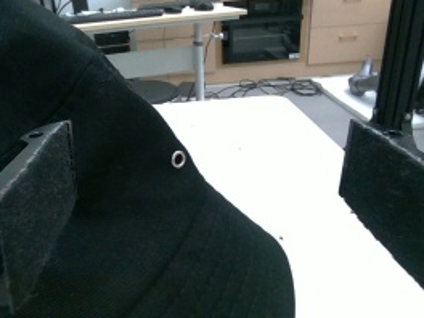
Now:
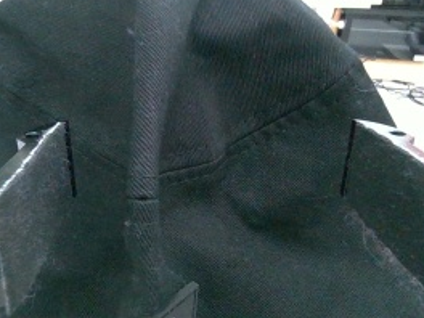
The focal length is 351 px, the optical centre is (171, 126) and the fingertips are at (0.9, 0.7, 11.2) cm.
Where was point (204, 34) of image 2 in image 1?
out of view
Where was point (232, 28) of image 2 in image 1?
out of view
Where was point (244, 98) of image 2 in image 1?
[19, 103]
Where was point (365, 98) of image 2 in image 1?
[107, 86]
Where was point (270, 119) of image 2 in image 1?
[45, 117]
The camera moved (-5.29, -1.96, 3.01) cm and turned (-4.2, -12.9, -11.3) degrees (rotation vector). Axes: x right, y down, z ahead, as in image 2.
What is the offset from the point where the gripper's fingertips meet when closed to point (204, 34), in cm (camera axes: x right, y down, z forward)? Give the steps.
Same point in image 1: out of view, so can't triangulate
Depth by eye ≈ 11.9 cm
Right of the camera = (x - centre x) * depth / focal length = (204 - 171) * 11.9 / 351 = 1.1 cm
Down from the camera = (y - centre y) * depth / focal length = (34 - 126) * 11.9 / 351 = -3.1 cm
From the fingertips = (right, down, depth) - fingertips = (1.1, -3.1, 11.9) - (0.9, 0.7, 11.2) = (0.2, -3.8, 0.7) cm
If I closed now, would that point be between the fingertips? no
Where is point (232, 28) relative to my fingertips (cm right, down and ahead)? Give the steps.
Same point in image 1: out of view, so can't triangulate
Depth by eye ≈ 11.9 cm
Right of the camera = (x - centre x) * depth / focal length = (232 - 171) * 11.9 / 351 = 2.1 cm
Down from the camera = (y - centre y) * depth / focal length = (28 - 126) * 11.9 / 351 = -3.3 cm
From the fingertips = (right, down, depth) - fingertips = (2.1, -3.3, 11.9) - (0.9, 0.7, 11.2) = (1.2, -4.0, 0.7) cm
If I closed now, would that point be between the fingertips? no
